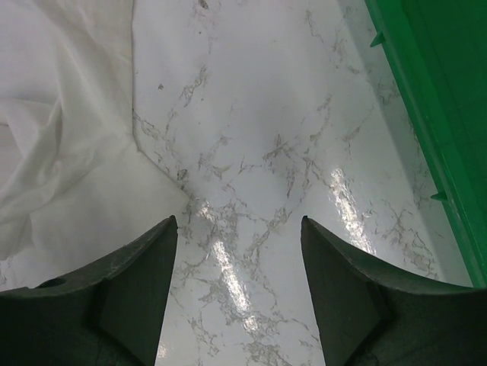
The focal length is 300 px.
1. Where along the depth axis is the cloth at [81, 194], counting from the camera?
29.7 cm
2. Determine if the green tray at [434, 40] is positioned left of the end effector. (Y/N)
N
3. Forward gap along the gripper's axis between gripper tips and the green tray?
14.6 cm
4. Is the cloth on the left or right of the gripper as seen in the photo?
left
